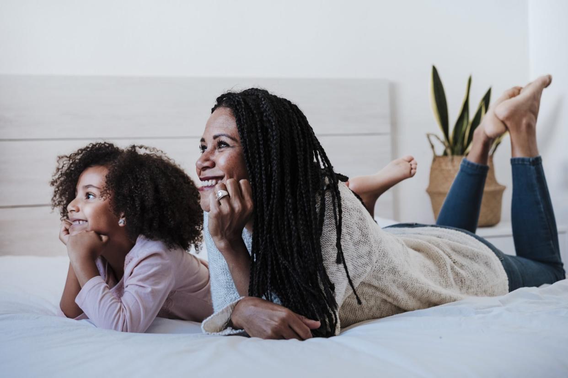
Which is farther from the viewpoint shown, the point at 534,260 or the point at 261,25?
the point at 261,25

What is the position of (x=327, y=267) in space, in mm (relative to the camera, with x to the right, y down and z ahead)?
(74, 134, 882)

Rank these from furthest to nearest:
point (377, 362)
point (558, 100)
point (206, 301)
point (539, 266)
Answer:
point (558, 100)
point (539, 266)
point (206, 301)
point (377, 362)

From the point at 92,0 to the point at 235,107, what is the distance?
1.84 meters

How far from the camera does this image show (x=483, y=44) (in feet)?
9.66

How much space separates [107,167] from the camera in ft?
3.85

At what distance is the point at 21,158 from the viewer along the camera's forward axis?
88.1 inches

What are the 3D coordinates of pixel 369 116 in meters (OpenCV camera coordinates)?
(0.44, -0.38, 2.69)

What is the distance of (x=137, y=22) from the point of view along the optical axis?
246cm

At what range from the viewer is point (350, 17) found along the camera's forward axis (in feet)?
9.06

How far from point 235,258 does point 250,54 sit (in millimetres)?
1893

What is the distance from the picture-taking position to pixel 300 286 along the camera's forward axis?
0.85 metres

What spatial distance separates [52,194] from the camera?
227cm

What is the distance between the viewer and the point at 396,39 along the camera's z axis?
283cm

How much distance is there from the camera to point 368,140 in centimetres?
269

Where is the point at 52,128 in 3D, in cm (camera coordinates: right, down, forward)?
(-102, -27, 229)

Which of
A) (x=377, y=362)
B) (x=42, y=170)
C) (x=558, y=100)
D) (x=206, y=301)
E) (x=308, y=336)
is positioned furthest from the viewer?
(x=558, y=100)

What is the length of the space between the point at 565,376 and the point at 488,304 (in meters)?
0.28

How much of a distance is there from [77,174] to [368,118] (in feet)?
5.73

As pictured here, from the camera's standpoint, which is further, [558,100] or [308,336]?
[558,100]

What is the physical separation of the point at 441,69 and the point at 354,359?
2.54m

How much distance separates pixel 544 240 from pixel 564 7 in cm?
183

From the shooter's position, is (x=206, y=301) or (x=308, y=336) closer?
(x=308, y=336)
